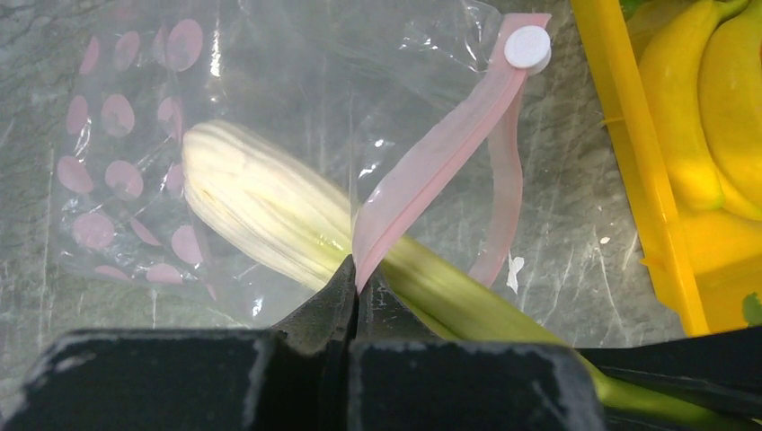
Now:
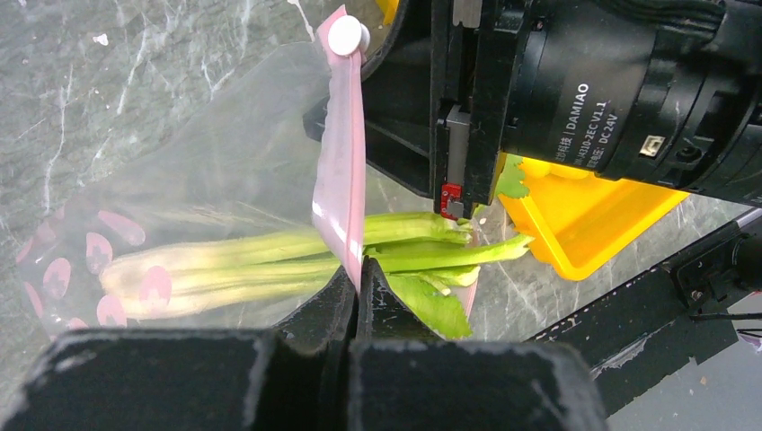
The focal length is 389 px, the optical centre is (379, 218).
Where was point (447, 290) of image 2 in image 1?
hidden
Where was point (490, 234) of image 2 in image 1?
[608, 257]
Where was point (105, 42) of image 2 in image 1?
out of view
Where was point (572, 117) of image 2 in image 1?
moved
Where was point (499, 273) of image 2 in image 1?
[605, 302]
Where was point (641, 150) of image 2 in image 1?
moved
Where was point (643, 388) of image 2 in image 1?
out of view
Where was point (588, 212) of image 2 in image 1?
[749, 260]
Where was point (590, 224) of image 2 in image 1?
[748, 276]
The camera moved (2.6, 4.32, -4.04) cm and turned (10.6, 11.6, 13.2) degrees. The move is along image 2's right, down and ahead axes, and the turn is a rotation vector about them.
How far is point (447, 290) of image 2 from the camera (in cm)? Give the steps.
In image 1: hidden, so can't triangulate
Depth by eye ~ 23.9 cm
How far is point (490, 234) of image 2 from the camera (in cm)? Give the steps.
In image 1: (608, 257)
Lens distortion: small
Corrected for the turn = (608, 257) rotated by (-10.6, -11.6, -13.2) degrees = (527, 282)
Shift in y = 282 - 234 = 48 px
Pixels from centre = 282 - 218 = 64 px
Depth = (focal length * move down - pixels from centre * move ahead) / shift = (389 * 4.32 - 64 * (-4.04)) / 48 = (1680.48 - (-258.56)) / 48 = 1939.04 / 48 = 40.4 cm
